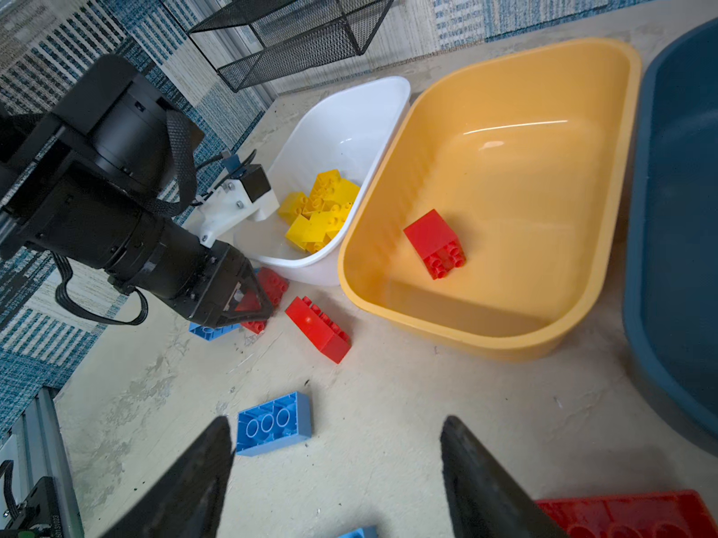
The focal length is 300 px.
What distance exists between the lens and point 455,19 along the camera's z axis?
1.445 feet

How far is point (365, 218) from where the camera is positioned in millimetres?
260

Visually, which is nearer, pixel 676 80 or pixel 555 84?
pixel 676 80

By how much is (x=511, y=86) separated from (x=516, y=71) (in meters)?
0.012

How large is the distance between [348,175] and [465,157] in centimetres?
15.3

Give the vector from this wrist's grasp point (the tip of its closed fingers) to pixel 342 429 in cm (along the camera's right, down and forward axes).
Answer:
(-0.7, 7.0, 14.8)

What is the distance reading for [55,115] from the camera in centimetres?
15.8

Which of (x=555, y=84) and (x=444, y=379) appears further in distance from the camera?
(x=555, y=84)

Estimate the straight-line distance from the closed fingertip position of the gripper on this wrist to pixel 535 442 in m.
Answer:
0.154

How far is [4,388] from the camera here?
47.2cm

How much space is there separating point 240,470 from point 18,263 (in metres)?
0.531

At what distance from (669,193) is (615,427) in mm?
152

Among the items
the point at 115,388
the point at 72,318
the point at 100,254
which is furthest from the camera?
the point at 72,318

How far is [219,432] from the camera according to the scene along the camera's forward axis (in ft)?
0.272

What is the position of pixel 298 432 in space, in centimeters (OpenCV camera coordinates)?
(-4.8, 11.9, 23.4)

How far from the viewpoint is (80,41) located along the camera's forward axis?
46.4cm

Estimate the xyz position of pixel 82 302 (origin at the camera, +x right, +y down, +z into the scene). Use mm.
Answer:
(-526, 60, 533)

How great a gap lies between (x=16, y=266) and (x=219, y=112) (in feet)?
1.517

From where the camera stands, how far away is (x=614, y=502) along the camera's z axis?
15.4cm

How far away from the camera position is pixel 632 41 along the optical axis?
1.018 ft

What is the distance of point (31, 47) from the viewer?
1.387 ft

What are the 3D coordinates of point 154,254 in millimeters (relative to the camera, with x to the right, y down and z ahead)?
(-157, -10, 219)

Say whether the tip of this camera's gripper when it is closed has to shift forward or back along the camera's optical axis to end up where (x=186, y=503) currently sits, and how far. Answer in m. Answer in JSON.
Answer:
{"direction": "back", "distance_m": 0.031}

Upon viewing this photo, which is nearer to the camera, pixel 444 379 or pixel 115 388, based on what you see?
pixel 444 379

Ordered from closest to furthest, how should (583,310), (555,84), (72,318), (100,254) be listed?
(583,310) → (100,254) → (555,84) → (72,318)

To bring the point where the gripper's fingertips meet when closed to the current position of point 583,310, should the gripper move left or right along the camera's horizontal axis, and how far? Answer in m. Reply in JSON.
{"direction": "right", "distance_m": 0.113}

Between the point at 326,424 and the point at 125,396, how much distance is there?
325 millimetres
